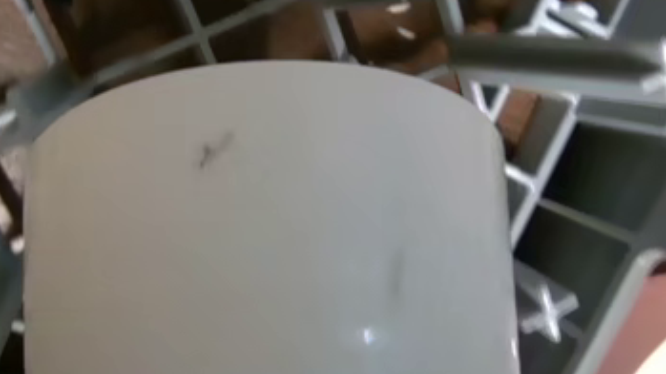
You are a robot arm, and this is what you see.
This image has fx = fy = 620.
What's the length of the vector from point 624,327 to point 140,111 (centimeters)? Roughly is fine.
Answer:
19
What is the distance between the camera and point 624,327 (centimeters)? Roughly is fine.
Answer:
21
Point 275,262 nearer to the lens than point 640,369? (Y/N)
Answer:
Y.
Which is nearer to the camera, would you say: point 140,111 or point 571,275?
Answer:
point 140,111
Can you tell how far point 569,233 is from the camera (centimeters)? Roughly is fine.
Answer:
21
